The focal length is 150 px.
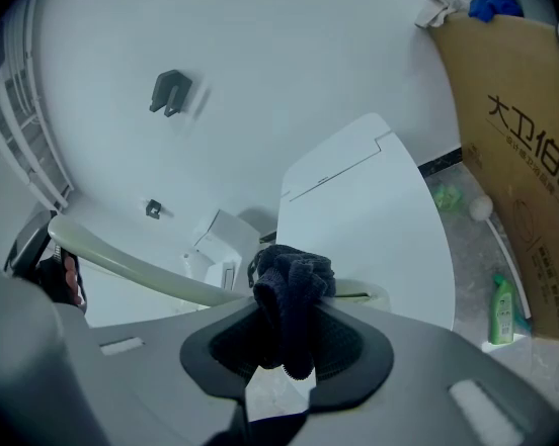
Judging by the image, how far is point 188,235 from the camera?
1733 millimetres

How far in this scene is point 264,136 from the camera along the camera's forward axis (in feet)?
2.006

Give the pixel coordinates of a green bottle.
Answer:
[502,310]

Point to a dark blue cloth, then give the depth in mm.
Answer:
(291, 277), 94 mm

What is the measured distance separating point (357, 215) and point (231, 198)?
90.3cm

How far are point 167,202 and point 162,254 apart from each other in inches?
49.37

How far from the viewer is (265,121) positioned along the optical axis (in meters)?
0.556

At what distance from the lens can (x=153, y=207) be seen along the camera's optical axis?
1221 mm

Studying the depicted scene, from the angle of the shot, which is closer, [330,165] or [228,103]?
[330,165]

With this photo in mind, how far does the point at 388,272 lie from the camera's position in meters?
0.199

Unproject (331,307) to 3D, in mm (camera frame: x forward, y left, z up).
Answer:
(80, -30, -50)

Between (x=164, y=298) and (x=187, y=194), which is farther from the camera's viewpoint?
(x=164, y=298)

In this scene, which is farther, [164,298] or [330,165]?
[164,298]

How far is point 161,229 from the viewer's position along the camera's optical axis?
1765 mm

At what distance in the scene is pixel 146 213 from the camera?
1.210 m

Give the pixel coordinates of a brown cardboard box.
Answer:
(541, 168)

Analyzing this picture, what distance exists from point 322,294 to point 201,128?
81.7 centimetres

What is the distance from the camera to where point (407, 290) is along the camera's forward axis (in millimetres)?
165

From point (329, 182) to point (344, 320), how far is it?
373 mm

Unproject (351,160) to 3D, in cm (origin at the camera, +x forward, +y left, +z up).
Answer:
(35.3, -18.7, 16.3)
